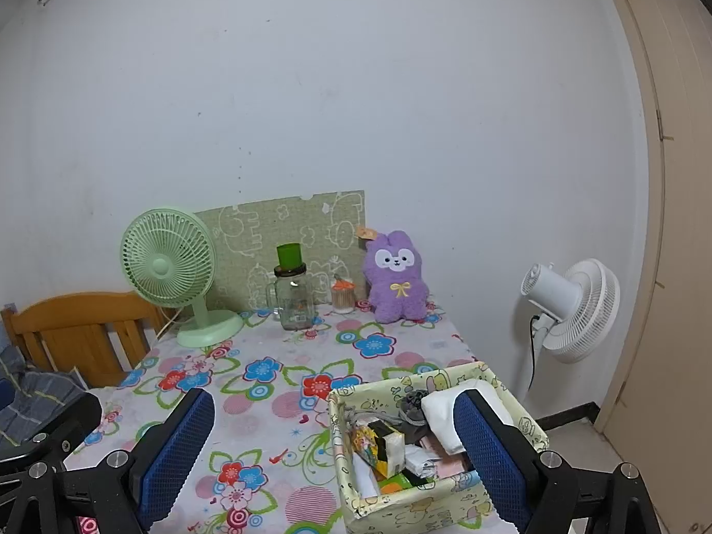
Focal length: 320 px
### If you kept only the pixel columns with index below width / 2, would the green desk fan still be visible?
yes

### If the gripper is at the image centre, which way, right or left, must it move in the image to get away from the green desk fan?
right

